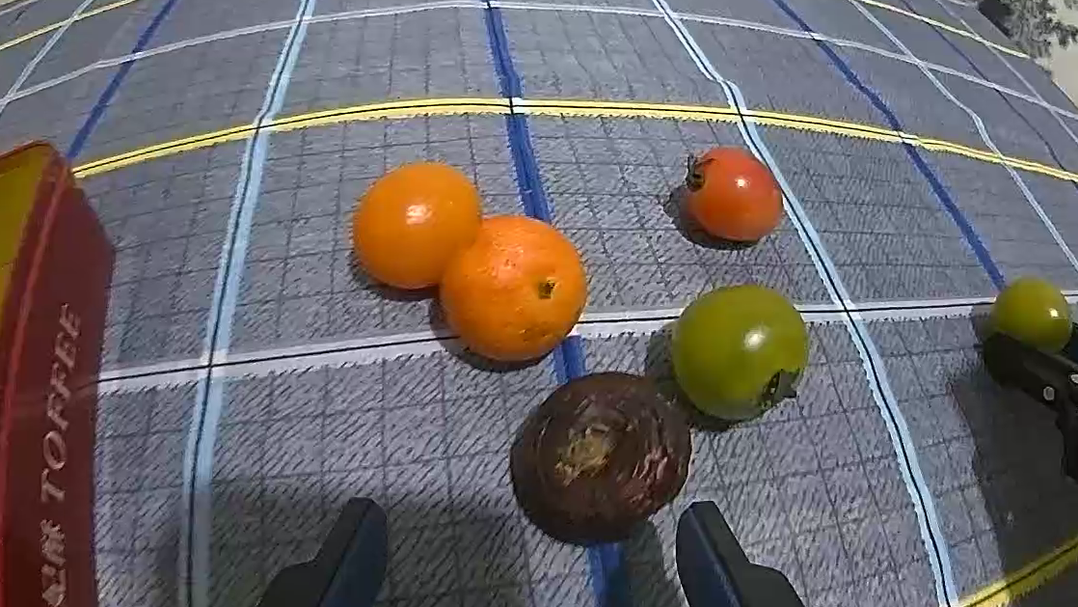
**Question:** Sweeping the orange seen at (x=513, y=296) farther from the red tomato seen at (x=732, y=191): fingers go on which side of the orange seen at (x=513, y=296), left or right, in the camera view?
**Answer:** right

**Question:** Compared with the spot now at the image centre, does the red tomato seen at (x=732, y=191) slip out of the picture earlier or later when the camera turns right?
**Answer:** later

**Question:** In a NumPy image array indexed as img[row, col] with row 0 at the top, is the row index of the red tomato seen at (x=732, y=191) larger than that of the orange seen at (x=513, y=296)?
**Answer:** no

